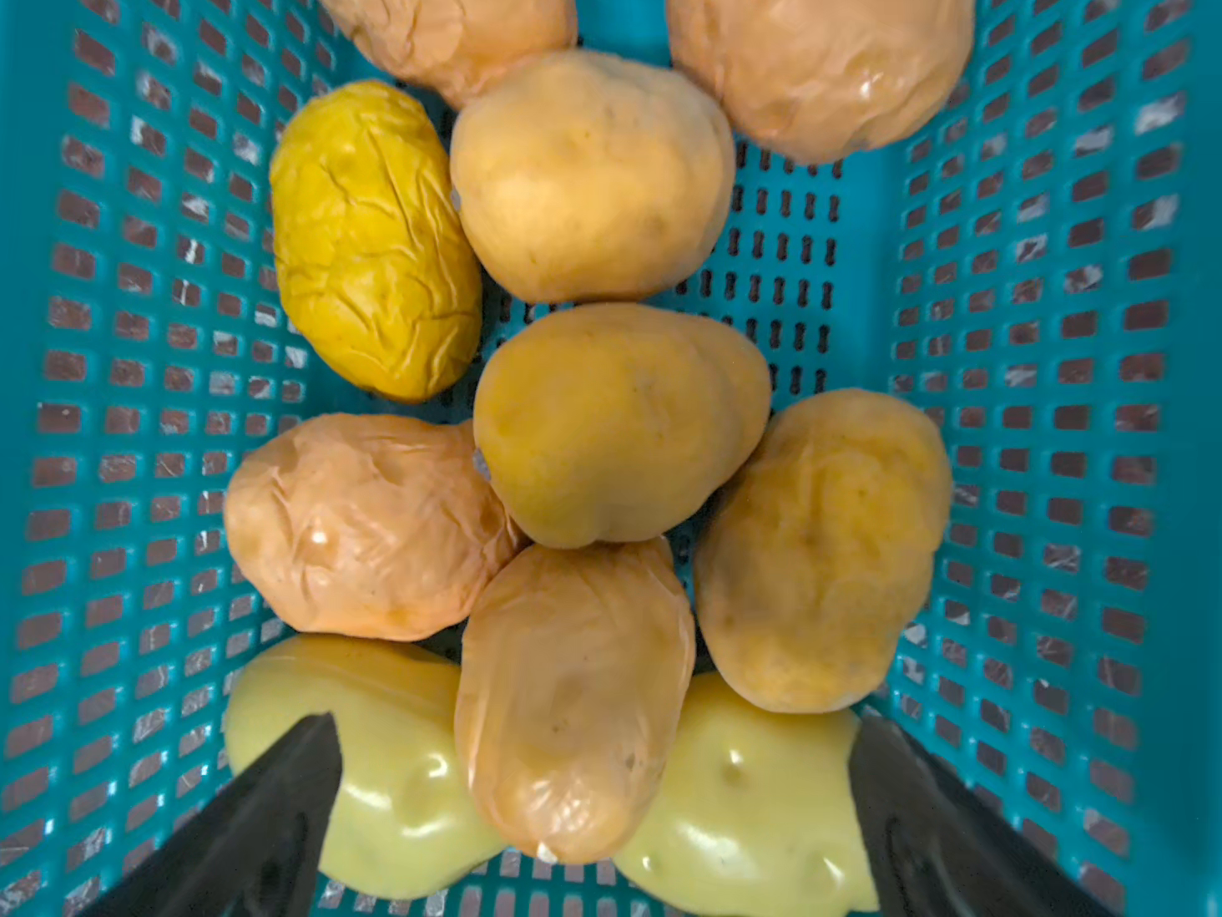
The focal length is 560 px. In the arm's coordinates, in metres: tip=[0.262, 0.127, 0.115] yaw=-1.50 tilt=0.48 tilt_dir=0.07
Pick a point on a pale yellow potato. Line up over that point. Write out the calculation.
Pale yellow potato: pixel (406, 835)
Going straight down, the gripper lands at: (594, 655)
Offset right in the image ≈ -0.049 m
Offset up in the image ≈ -0.052 m
Image right, in the arm's axes = (cos(yaw), sin(yaw)) = (cos(-1.50), sin(-1.50)) = (0.071, -0.997)
Image up, in the arm's axes = (-sin(yaw), cos(yaw)) = (0.997, 0.071)
Move = offset right × image right + offset up × image up = -0.049 × (0.071, -0.997) + (-0.052) × (0.997, 0.071) = (-0.055, 0.045) m
Goal = tip + move = (0.262, 0.127) + (-0.055, 0.045) = (0.207, 0.172) m
Distance to move = √((-0.055)² + 0.045²) = 0.071 m
Lined up before moving (within 0.02 m)? 0.071 ≥ 0.02, so no
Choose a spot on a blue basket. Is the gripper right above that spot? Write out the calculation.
Blue basket: pixel (1062, 267)
Going straight down, the gripper lands at: (594, 655)
Offset right in the image ≈ 0.118 m
Offset up in the image ≈ 0.089 m
Image right, in the arm's axes = (cos(yaw), sin(yaw)) = (cos(-1.50), sin(-1.50)) = (0.071, -0.997)
Image up, in the arm's axes = (-sin(yaw), cos(yaw)) = (0.997, 0.071)
Move = offset right × image right + offset up × image up = 0.118 × (0.071, -0.997) + 0.089 × (0.997, 0.071) = (0.097, -0.111) m
Goal = tip + move = (0.262, 0.127) + (0.097, -0.111) = (0.359, 0.016) m
Distance to move = √(0.097² + (-0.111)²) = 0.147 m
Lined up (within 0.02 m)? 0.147 ≥ 0.02, so no
